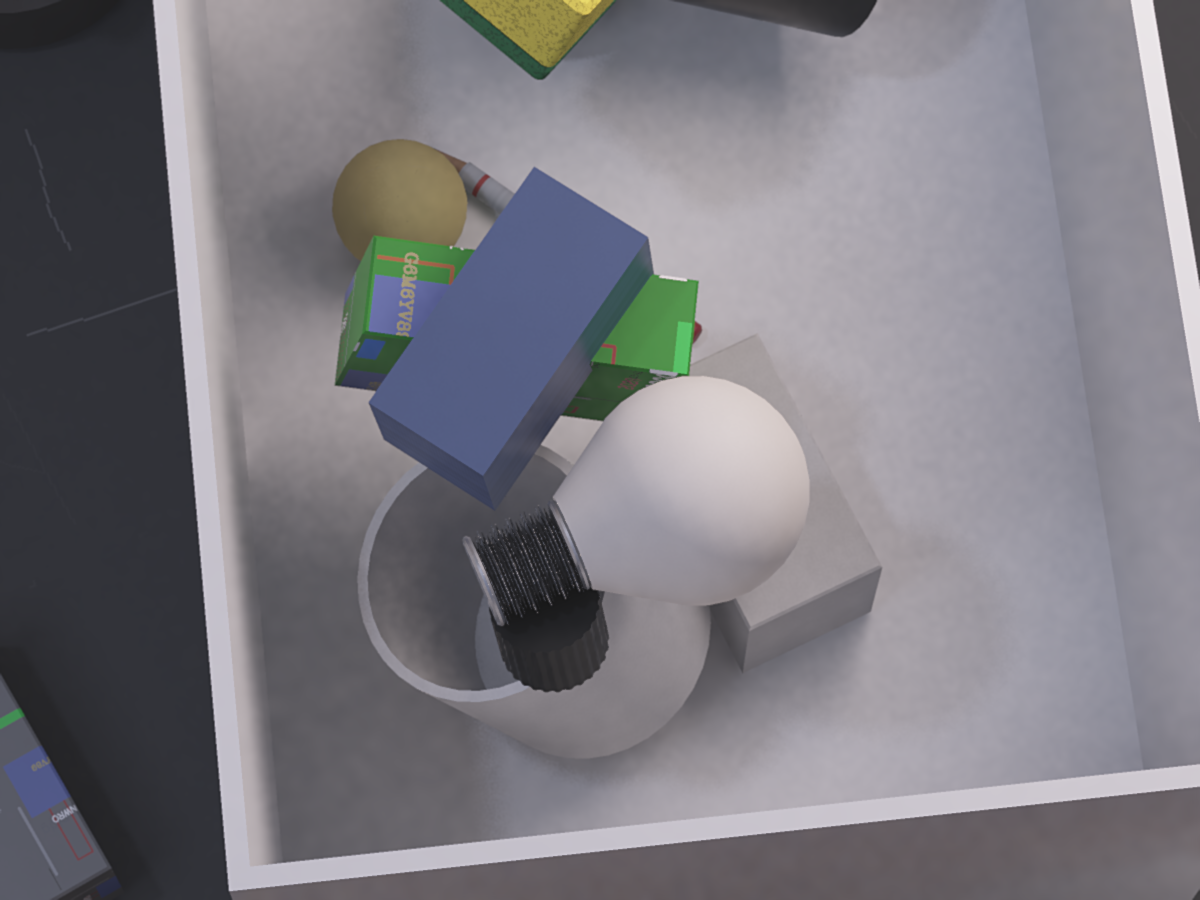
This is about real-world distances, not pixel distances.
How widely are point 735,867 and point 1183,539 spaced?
150 millimetres

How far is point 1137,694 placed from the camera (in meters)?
1.186

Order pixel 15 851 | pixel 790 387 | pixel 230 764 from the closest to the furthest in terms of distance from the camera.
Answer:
pixel 230 764 < pixel 15 851 < pixel 790 387

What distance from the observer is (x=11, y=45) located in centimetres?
125.1

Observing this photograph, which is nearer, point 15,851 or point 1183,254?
point 1183,254

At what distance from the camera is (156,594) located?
3.958 ft

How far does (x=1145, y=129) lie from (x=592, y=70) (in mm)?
229

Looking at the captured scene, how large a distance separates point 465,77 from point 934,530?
200 mm

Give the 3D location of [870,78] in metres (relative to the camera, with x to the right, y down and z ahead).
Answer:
(0.082, -0.113, 1.254)

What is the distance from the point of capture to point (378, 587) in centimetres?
112.8

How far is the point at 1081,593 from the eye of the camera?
120.5 cm

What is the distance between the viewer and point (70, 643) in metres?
1.202

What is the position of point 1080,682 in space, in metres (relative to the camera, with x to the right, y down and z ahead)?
(0.139, 0.067, 1.197)

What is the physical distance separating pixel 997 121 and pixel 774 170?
0.070 meters

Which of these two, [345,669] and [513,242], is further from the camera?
[345,669]

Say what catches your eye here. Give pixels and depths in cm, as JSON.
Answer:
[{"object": "ball", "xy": [399, 196], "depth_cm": 119.9}, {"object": "block", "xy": [512, 338], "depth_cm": 106.4}]

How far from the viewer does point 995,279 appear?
4.049 ft

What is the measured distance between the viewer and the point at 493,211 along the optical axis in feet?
4.068
